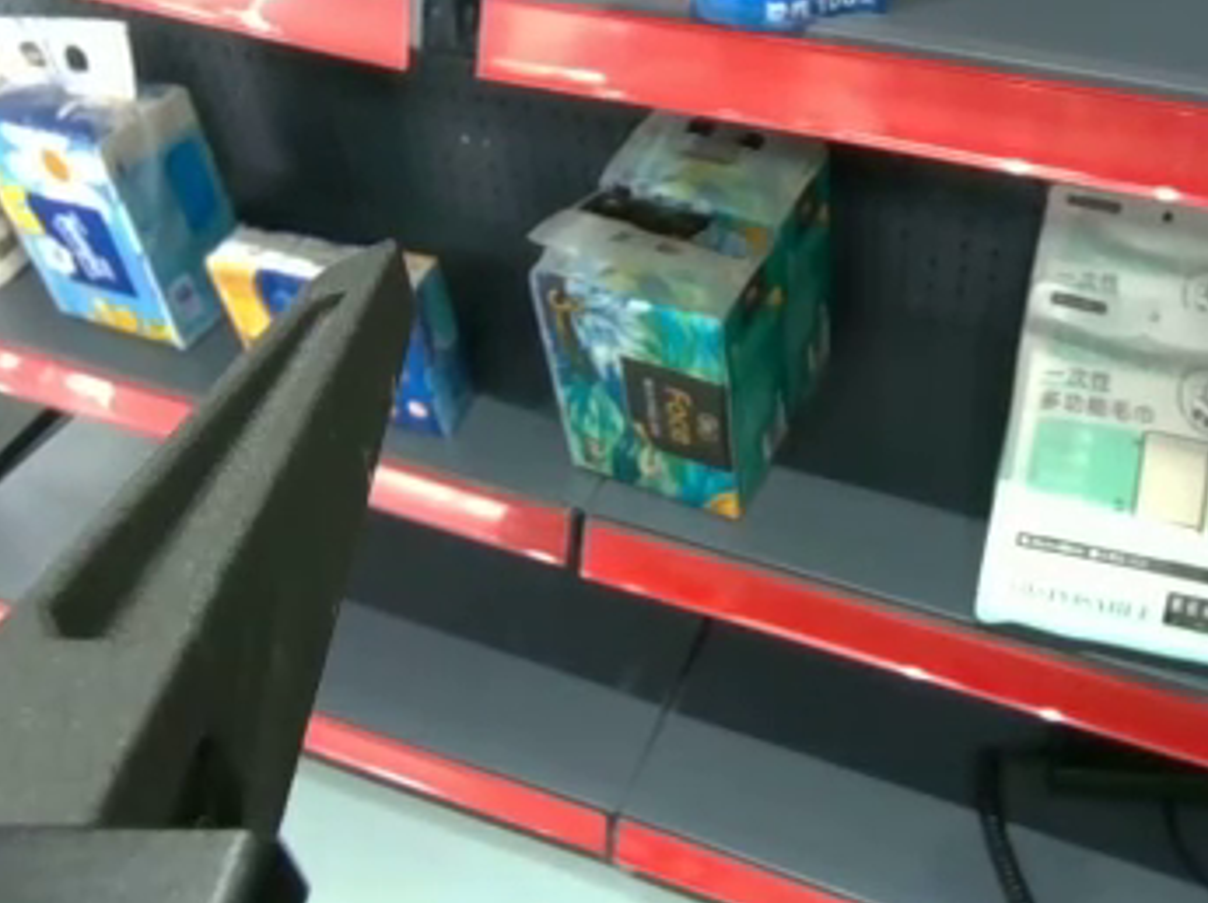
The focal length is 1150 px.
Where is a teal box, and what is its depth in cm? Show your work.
Pixel: (99, 166)
Opposite edges: (65, 92), (190, 342)
Size in the image = √((190 - 65)² + (342 - 92)²) = 280 px
Real size ≈ 19.4 cm
Distance from the camera = focal length · real size / size in the image = 1150 · 19.4 / 280 = 79.7 cm
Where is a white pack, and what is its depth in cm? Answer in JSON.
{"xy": [1136, 502], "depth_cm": 70.2}
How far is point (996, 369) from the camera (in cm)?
86.1
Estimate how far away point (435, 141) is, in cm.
89.9
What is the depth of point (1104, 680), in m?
0.68
